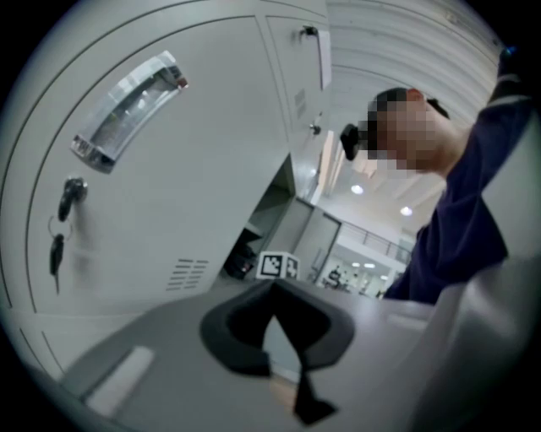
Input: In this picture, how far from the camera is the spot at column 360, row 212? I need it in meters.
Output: 5.181 meters
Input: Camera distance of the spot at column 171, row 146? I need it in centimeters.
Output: 9.3 centimeters
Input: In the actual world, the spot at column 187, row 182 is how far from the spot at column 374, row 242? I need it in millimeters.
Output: 6952 millimeters
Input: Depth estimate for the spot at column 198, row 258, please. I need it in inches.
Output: 7.2 inches
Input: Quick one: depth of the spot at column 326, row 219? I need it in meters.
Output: 0.531 meters
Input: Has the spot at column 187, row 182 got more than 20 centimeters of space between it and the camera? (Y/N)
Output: N
